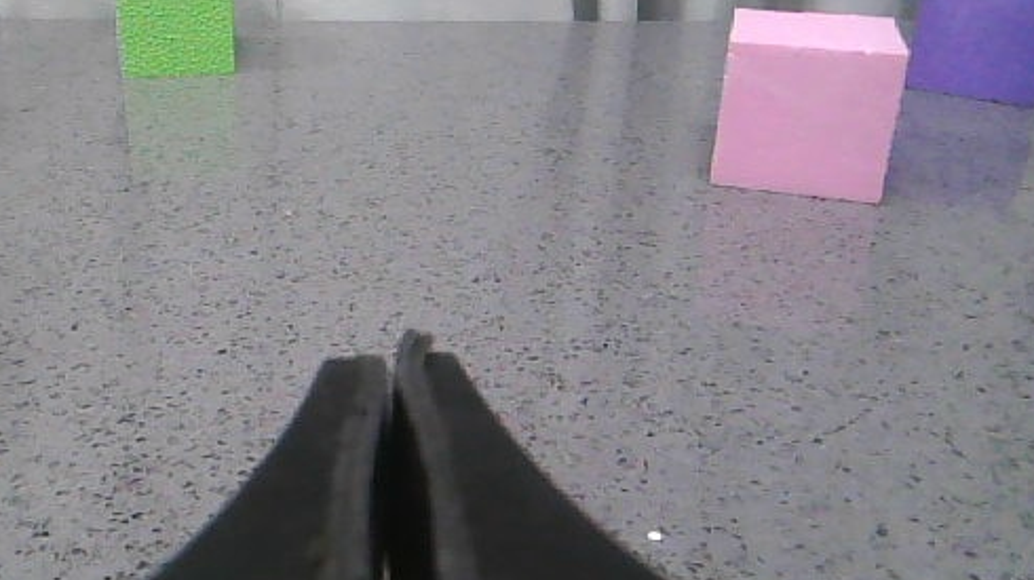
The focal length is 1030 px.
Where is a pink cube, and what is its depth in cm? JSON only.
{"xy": [815, 81], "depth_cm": 39.2}
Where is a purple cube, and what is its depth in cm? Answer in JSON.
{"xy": [988, 20], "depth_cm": 51.0}
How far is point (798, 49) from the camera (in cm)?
39.0
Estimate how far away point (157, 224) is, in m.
0.39
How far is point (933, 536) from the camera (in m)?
0.23
